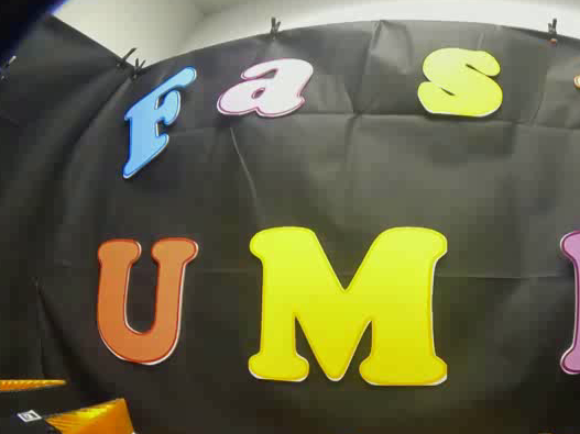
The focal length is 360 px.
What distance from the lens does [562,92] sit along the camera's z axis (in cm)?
62.4

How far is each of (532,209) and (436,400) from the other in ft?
1.421

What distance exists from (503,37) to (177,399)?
1231 millimetres

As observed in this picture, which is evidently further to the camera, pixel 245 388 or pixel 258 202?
pixel 258 202

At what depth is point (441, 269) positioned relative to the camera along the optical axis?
0.539 m

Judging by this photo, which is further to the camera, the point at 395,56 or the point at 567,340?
the point at 395,56

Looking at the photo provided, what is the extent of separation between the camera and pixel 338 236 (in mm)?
621

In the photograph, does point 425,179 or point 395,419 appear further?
point 425,179

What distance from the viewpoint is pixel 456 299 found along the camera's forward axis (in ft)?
1.688

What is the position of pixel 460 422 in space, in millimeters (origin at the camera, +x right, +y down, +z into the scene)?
(261, 397, 450)

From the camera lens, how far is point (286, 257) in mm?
636

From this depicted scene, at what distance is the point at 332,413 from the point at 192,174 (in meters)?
0.605

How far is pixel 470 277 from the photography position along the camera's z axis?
1.702 ft

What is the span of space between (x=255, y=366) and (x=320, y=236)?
0.948 feet

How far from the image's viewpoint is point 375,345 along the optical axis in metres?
0.533

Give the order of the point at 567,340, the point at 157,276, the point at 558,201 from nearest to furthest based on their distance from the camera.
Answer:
the point at 567,340 → the point at 558,201 → the point at 157,276

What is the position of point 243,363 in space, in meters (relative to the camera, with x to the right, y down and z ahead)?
(-0.105, 0.290, 0.609)

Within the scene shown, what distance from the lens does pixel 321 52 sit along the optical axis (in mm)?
821

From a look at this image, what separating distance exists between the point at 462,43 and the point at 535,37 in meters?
0.236

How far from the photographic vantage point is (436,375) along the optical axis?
0.484 metres

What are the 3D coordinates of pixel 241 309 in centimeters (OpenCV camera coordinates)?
(-9.7, 18.3, 63.8)

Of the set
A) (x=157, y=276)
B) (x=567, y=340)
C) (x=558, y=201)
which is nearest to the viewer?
(x=567, y=340)

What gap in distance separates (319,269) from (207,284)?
22.6 cm
